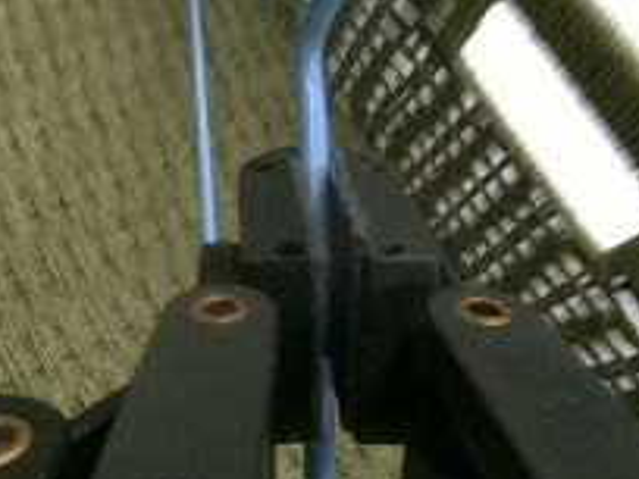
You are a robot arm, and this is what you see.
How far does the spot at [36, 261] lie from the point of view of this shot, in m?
0.210
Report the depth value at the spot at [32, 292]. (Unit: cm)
20.5
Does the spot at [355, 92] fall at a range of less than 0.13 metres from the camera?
nope
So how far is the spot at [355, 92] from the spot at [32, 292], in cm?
14.8
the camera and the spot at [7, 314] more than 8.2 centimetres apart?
yep
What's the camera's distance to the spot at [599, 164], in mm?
334
